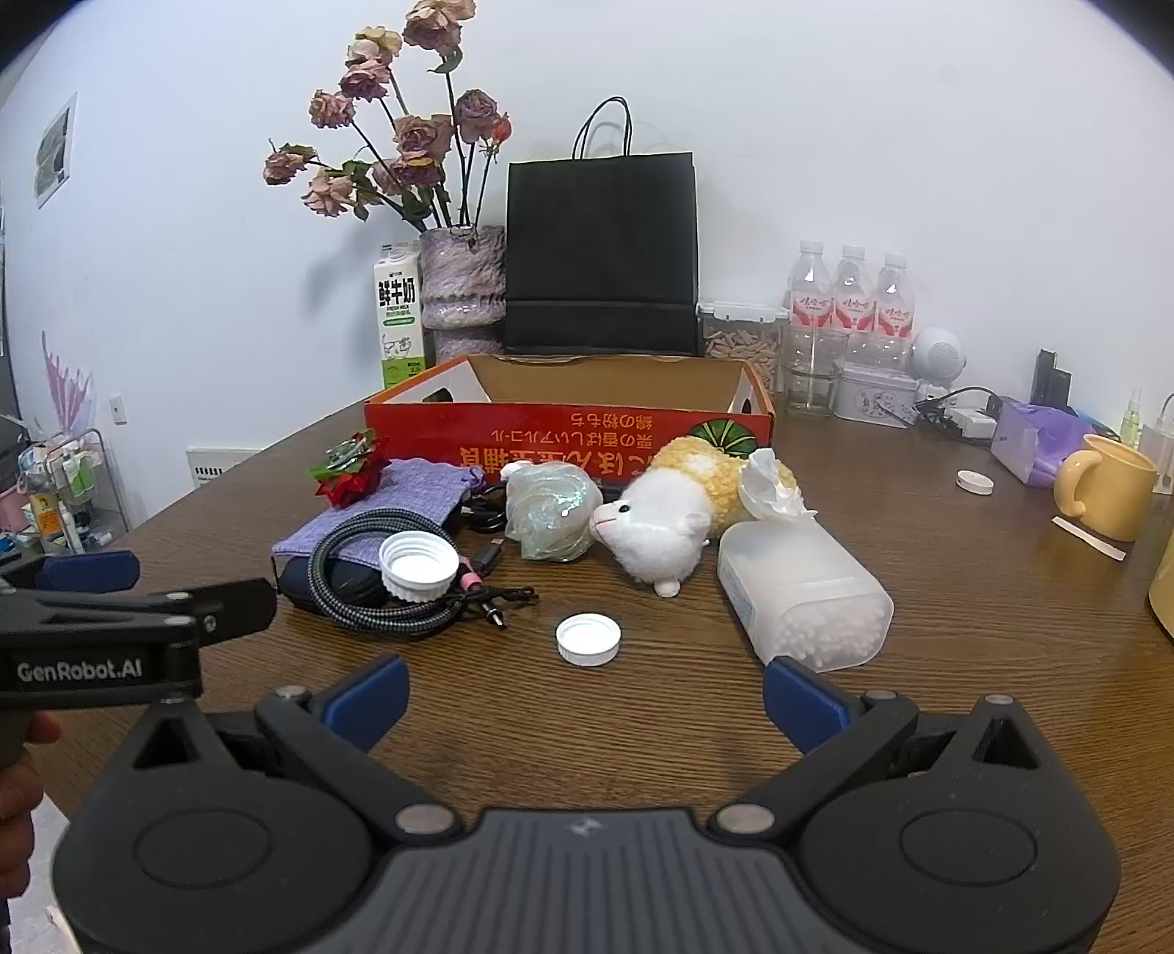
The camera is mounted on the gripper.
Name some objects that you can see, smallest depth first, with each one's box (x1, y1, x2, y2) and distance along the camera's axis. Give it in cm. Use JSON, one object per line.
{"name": "translucent plastic container", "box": [718, 517, 894, 671], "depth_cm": 23.1}
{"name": "white plastic lid", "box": [556, 613, 621, 667], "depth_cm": 25.7}
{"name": "white plastic lid", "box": [379, 531, 459, 599], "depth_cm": 27.0}
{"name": "white plush toy", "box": [590, 467, 713, 597], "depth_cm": 28.5}
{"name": "purple cloth", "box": [272, 458, 484, 569], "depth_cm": 35.8}
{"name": "red cardboard box", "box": [365, 355, 773, 480], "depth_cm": 38.0}
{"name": "white plastic lid", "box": [957, 470, 994, 495], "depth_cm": 43.1}
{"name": "purple tissue pack", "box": [991, 401, 1095, 487], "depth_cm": 43.5}
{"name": "translucent plastic container", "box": [699, 302, 786, 390], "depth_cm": 64.0}
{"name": "clear plastic bottle", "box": [868, 252, 914, 370], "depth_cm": 64.2}
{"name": "clear plastic bottle", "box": [832, 245, 876, 363], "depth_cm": 64.4}
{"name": "black paper bag", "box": [504, 97, 699, 355], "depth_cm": 64.5}
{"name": "clear plastic bottle", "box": [788, 241, 833, 328], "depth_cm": 64.6}
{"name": "milk carton", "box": [374, 242, 426, 387], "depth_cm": 72.9}

